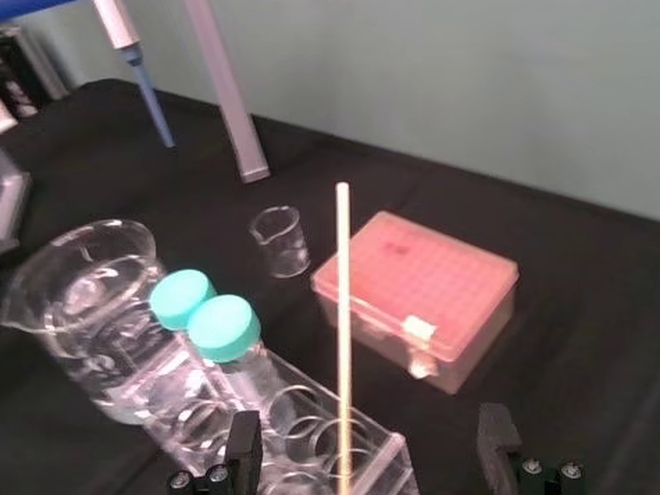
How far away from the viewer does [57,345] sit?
12.66 inches

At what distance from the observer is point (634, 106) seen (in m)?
0.66

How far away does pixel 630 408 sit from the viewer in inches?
13.07

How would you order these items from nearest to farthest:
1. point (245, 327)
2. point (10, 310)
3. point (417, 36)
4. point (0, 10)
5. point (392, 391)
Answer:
point (245, 327)
point (10, 310)
point (392, 391)
point (0, 10)
point (417, 36)

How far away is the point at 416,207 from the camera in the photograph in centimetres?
50.3

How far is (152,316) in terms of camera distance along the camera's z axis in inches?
13.32

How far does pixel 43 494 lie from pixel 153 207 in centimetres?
30.0

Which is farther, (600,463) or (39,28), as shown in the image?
(39,28)

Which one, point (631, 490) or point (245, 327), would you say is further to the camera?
point (631, 490)

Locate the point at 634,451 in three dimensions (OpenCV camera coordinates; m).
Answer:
(0.176, 0.118, 0.314)

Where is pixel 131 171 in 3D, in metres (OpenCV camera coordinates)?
(-0.235, -0.090, 0.648)

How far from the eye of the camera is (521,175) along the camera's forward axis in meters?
0.84

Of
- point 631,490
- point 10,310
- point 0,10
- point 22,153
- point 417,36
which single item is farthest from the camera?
point 417,36

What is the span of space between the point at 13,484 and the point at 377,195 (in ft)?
1.21

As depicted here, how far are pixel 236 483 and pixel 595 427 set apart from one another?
0.855 feet

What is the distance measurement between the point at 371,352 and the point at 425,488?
0.340 feet

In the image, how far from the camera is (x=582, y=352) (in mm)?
365

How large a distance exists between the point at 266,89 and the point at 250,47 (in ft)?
0.29

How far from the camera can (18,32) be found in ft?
4.89

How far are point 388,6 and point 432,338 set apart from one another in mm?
610

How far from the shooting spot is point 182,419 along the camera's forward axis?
0.37 m

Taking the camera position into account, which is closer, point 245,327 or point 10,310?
point 245,327

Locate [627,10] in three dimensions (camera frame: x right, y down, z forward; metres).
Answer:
(0.333, -0.265, 0.595)
